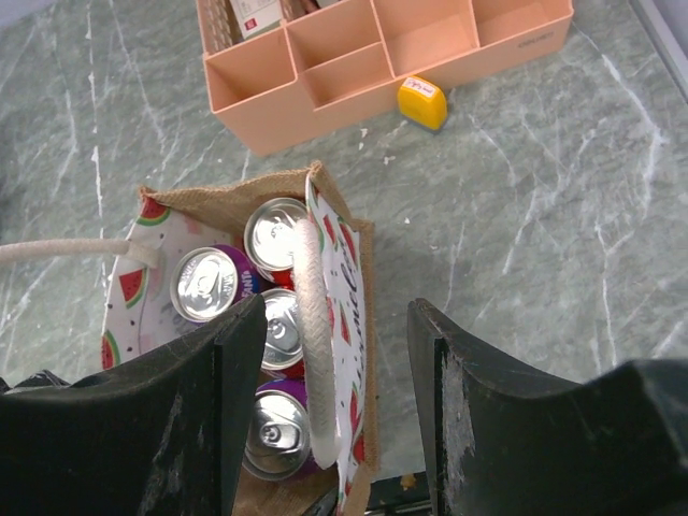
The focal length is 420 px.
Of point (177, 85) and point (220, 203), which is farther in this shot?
point (177, 85)

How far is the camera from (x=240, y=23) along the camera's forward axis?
45.0cm

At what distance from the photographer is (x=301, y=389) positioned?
0.909 ft

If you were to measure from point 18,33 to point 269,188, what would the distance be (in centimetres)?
60.9

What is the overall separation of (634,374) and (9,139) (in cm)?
73.8

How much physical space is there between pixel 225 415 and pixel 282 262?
190 mm

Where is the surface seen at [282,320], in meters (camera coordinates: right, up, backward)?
(-0.046, -0.044, -0.281)

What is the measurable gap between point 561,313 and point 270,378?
23.8 centimetres

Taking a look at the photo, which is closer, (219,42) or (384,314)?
(384,314)

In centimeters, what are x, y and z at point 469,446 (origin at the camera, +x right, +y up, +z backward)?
(2.2, -3.6, -7.8)

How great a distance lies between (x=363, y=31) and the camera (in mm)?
394

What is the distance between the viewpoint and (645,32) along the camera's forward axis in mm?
384

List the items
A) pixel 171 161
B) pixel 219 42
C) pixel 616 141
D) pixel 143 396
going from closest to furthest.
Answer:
pixel 143 396 → pixel 616 141 → pixel 219 42 → pixel 171 161

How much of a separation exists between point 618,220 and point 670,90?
12.8 centimetres

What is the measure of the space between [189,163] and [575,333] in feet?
1.391

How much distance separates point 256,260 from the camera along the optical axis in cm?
29.7

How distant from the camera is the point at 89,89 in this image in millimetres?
548

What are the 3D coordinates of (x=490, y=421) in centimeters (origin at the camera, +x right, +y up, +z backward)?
(2.2, -2.7, -6.7)

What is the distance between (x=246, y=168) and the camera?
457mm

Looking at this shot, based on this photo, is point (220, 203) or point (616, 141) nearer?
point (220, 203)

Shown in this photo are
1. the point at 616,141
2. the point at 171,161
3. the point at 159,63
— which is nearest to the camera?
the point at 616,141

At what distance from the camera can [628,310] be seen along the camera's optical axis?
0.334 m

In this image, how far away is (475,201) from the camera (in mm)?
385
